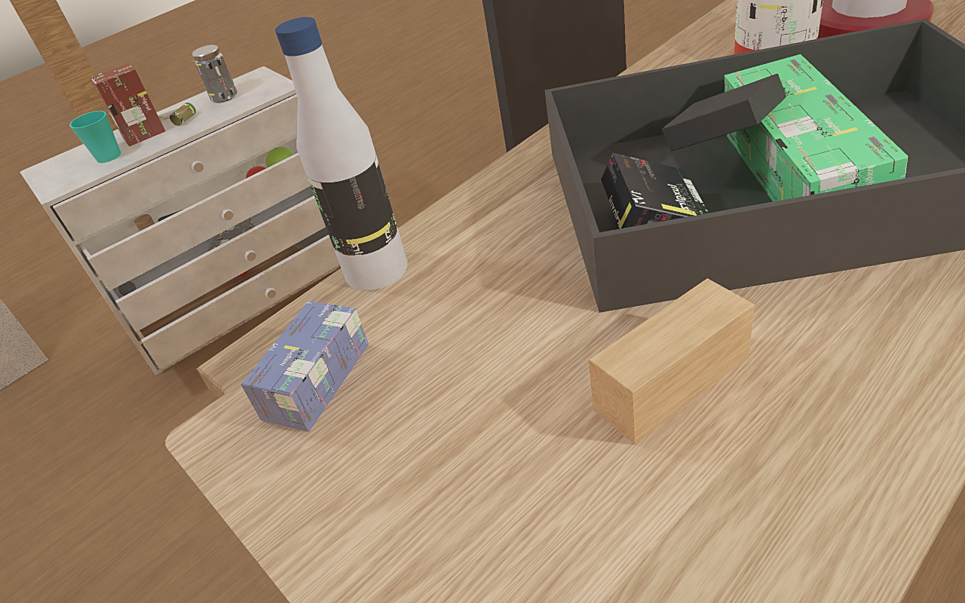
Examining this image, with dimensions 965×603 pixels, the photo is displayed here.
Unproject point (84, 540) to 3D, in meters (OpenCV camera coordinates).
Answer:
(-0.869, 0.522, 1.587)

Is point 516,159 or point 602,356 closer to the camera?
point 602,356

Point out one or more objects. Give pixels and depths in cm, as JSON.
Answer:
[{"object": "box", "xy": [725, 113], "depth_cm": 62.1}]

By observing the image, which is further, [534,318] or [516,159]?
[516,159]

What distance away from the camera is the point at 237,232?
192.5cm

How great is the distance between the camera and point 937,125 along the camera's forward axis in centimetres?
70.3

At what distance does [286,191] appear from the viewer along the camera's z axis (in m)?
1.875

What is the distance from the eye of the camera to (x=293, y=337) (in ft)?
1.843

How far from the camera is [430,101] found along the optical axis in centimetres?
296.6

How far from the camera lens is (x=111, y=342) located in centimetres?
210.4

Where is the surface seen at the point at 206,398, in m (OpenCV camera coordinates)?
(-0.707, 0.248, 1.863)

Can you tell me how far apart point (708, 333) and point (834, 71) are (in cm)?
42.2

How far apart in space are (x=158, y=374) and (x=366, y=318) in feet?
5.084

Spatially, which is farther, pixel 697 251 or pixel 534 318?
pixel 534 318

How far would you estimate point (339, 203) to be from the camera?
59.9 cm

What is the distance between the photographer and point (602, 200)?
70.0 centimetres

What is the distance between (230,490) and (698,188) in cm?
48.5

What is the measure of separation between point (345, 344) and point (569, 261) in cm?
21.0
